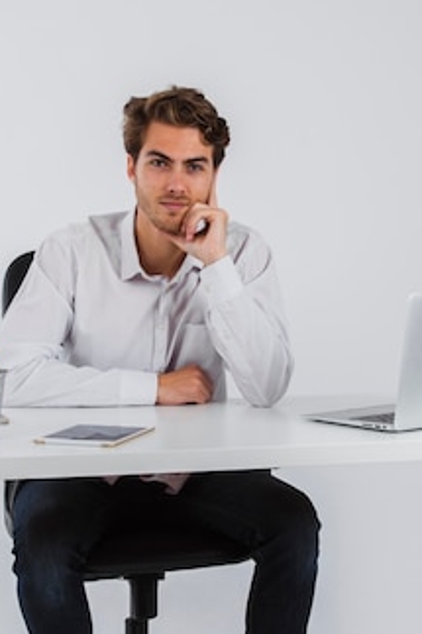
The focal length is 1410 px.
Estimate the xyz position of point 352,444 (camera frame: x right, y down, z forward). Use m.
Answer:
(0.21, 0.19, 2.10)

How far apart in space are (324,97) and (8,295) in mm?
1193

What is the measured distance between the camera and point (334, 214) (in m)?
3.63

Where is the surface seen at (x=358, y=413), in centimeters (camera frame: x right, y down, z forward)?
(25, 17, 242)

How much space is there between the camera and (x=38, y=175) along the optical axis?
3.51 meters

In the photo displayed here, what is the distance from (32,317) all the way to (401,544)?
4.58ft

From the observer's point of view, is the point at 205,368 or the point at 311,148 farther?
the point at 311,148

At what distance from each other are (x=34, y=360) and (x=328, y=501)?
4.12 ft

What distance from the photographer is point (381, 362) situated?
3611 mm

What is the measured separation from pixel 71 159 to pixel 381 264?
0.84 m

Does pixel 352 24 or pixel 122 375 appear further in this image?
pixel 352 24

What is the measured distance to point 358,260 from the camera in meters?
3.63

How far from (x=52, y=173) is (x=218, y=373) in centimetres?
93

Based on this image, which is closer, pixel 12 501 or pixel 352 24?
pixel 12 501

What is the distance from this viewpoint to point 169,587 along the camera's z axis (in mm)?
3488

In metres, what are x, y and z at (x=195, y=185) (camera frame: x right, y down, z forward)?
(-0.03, -0.25, 2.71)

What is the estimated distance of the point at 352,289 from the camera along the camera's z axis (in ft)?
11.9

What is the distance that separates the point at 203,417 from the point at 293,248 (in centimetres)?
125

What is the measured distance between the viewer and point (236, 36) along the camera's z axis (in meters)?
3.61

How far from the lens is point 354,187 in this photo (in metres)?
3.66

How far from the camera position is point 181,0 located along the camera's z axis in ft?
11.8
